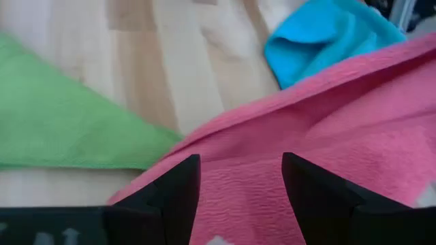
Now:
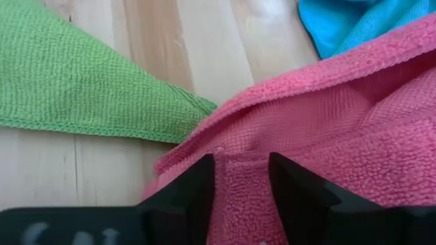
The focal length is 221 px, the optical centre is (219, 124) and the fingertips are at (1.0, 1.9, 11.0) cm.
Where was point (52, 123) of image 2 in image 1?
[70, 161]
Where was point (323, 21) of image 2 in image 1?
[286, 61]
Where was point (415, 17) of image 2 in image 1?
[361, 53]
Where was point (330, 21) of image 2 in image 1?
[291, 61]
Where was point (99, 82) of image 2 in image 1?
[104, 128]
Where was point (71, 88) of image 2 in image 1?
[83, 135]
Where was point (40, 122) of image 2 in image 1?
[61, 161]
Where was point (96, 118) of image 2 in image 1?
[103, 155]
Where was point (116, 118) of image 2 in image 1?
[119, 155]
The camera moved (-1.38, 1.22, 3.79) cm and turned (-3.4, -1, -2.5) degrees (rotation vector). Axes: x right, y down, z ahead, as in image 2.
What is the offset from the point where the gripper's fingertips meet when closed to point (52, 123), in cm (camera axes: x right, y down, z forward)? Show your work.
In image 1: (70, 161)
Lens distortion: small
Corrected for the turn = (70, 161) rotated by (3.4, 1, 2.5) degrees = (75, 141)
Parallax in x = 75 − 52 = 23 px
Pixels from centre = 75 − 219 = -144 px
Depth = (focal length × move right − pixels from centre × move ahead) ÷ parallax = (221 × (-1.38) − (-144) × 3.79) ÷ 23 = (-304.98 − (-545.76)) ÷ 23 = 240.78 ÷ 23 = 10.5 cm
Right of the camera = (x − centre x) × depth ÷ focal length = (52 − 219) × 10.5 ÷ 221 = -7.9 cm
Down from the camera = (y − centre y) × depth ÷ focal length = (123 − 124) × 10.5 ÷ 221 = 0.0 cm
Offset = (right, down, depth) − fingertips = (-7.9, 0.0, 10.5) − (1.0, 1.9, 11.0) = (-8.9, -1.9, -0.5) cm
Would closing now pinch that exact spot? no
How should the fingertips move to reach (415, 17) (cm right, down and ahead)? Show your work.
In image 1: (361, 53)
Lens distortion: small
Corrected for the turn = (361, 53) rotated by (3.4, 1, 2.5) degrees = (373, 44)
Parallax in x = 373 − 415 = -42 px
Pixels from centre = 373 − 219 = 154 px
Depth = (focal length × move right − pixels from centre × move ahead) ÷ parallax = (221 × (-1.38) − 154 × 3.79) ÷ (-42) = (-304.98 − 583.66) ÷ (-42) = -888.64 ÷ (-42) = 21.2 cm
Right of the camera ≈ 19.0 cm
Down from the camera ≈ -10.4 cm
Offset = (right, down, depth) − fingertips = (19.0, -10.4, 21.2) − (1.0, 1.9, 11.0) = (18.0, -12.3, 10.2) cm
Would closing now pinch that exact spot? no
